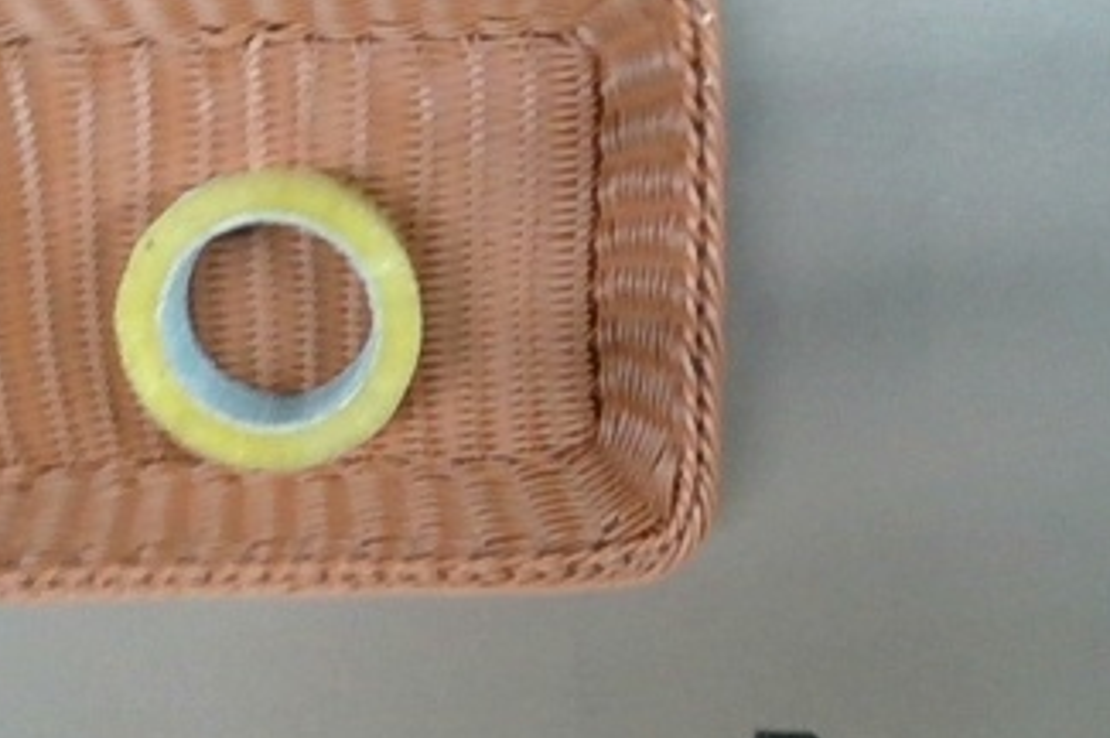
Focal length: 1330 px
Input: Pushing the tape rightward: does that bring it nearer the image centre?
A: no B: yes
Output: B
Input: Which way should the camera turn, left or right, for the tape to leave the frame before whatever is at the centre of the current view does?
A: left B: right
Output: B
